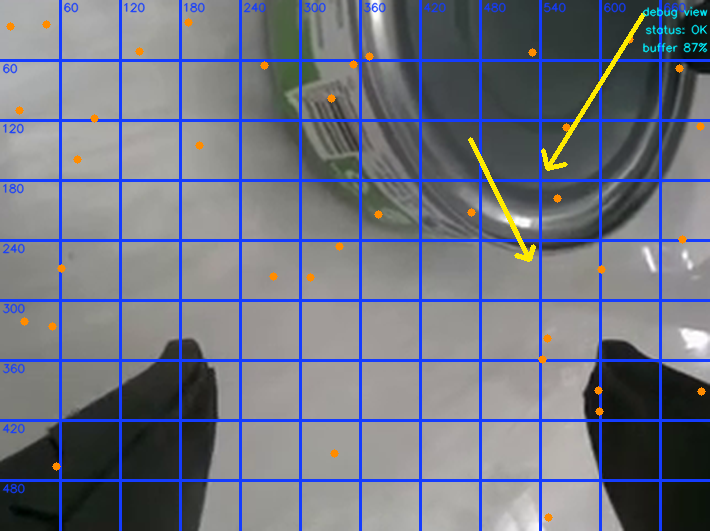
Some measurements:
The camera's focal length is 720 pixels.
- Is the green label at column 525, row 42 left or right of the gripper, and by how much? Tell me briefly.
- 2.6cm right.
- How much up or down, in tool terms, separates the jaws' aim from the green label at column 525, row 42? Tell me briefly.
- I'd say 4.7cm up.
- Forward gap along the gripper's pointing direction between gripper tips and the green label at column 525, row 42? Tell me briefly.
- The green label at column 525, row 42: 4.2cm.
